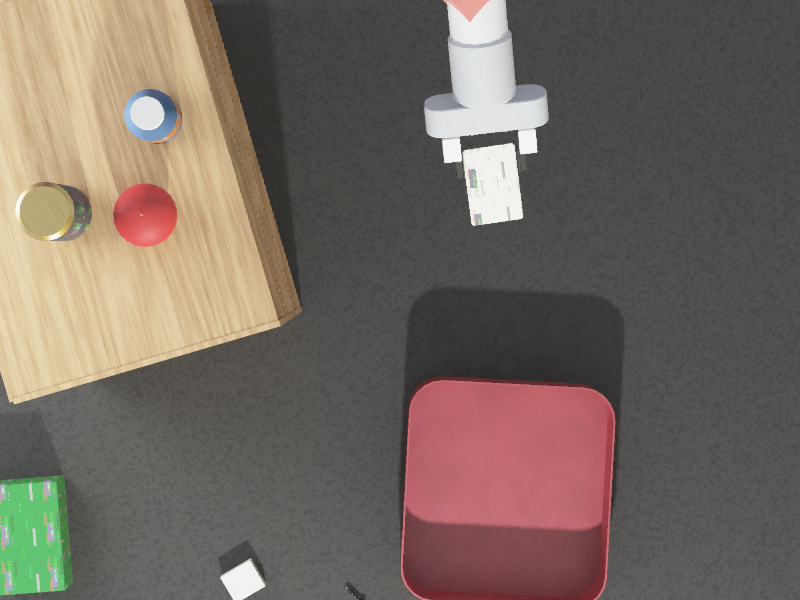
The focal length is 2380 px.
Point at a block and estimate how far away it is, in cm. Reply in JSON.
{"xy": [243, 580], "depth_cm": 279.6}
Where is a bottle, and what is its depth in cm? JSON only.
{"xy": [153, 116], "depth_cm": 217.7}
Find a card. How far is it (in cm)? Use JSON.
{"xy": [492, 184], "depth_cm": 246.2}
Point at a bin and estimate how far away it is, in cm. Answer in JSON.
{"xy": [507, 490], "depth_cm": 281.2}
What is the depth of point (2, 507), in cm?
275.0
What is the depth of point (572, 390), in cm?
281.0
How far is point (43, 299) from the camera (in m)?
2.280
